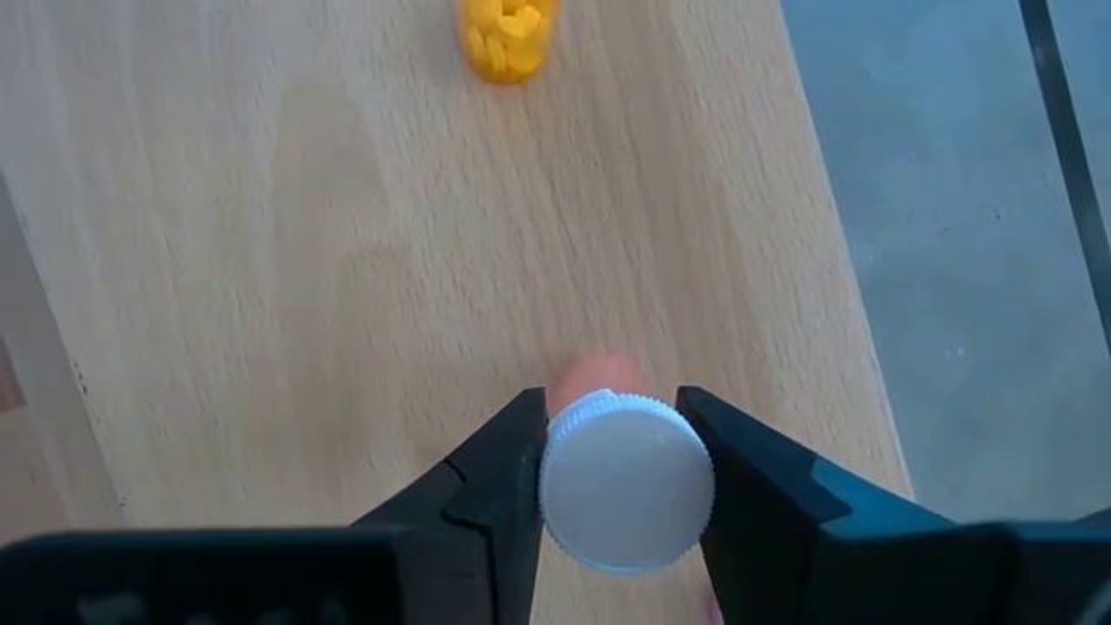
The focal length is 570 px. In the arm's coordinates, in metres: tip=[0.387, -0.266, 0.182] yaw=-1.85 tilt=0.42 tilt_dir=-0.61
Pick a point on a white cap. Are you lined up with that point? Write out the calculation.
White cap: pixel (627, 469)
Going straight down, the gripper lands at: (621, 408)
Offset right in the picture ≈ -0.006 m
Offset up in the picture ≈ -0.006 m
Picture right, in the arm's axes = (cos(yaw), sin(yaw)) = (cos(-1.85), sin(-1.85)) = (-0.276, -0.961)
Picture up, in the arm's axes = (-sin(yaw), cos(yaw)) = (0.961, -0.276)
Move = offset right · picture right + offset up · picture up = -0.006 · (-0.276, -0.961) + (-0.006) · (0.961, -0.276) = (-0.004, 0.007) m
Target = tip + move = (0.387, -0.266) + (-0.004, 0.007) = (0.383, -0.259) m
Distance to move = √((-0.004)² + 0.007²) = 0.008 m
Lined up (within 0.02 m)? 0.008 < 0.02, so yes
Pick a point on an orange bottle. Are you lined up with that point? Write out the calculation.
Orange bottle: pixel (504, 25)
Going straight down, the gripper lands at: (621, 408)
Offset right in the picture ≈ -0.022 m
Offset up in the picture ≈ 0.085 m
Picture right, in the arm's axes = (cos(yaw), sin(yaw)) = (cos(-1.85), sin(-1.85)) = (-0.276, -0.961)
Picture up, in the arm's axes = (-sin(yaw), cos(yaw)) = (0.961, -0.276)
Move = offset right · picture right + offset up · picture up = -0.022 · (-0.276, -0.961) + 0.085 · (0.961, -0.276) = (0.088, -0.002) m
Target = tip + move = (0.387, -0.266) + (0.088, -0.002) = (0.475, -0.268) m
Distance to move = √(0.088² + (-0.002)²) = 0.088 m
Lined up (within 0.02 m)? 0.088 ≥ 0.02, so no
